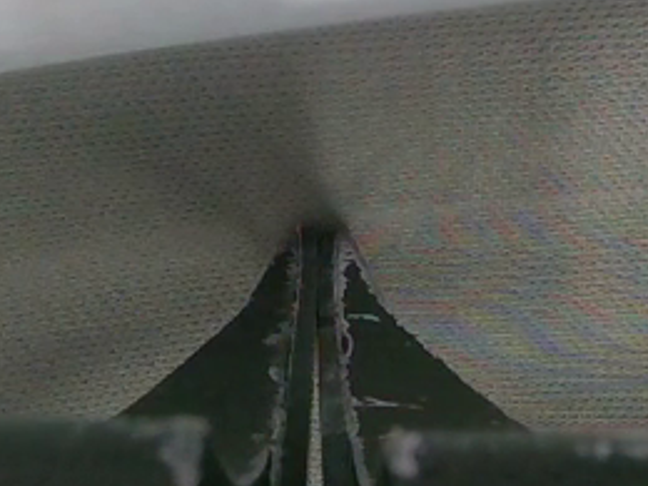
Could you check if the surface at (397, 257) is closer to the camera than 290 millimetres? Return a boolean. true
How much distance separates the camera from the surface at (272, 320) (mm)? 108
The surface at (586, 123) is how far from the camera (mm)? 139
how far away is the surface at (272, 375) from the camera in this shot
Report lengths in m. 0.093
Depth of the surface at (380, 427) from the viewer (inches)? 3.2
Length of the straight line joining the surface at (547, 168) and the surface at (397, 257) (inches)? 1.1
